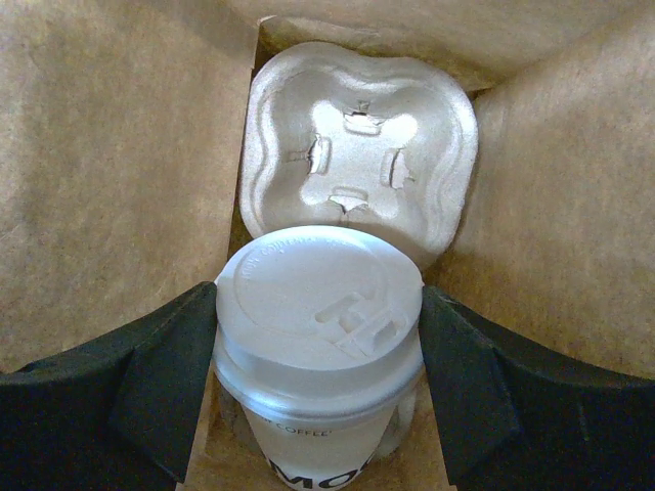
1. Quick one: depth of the cup near (318, 308)? A rough figure will do.
0.14 m, roughly.
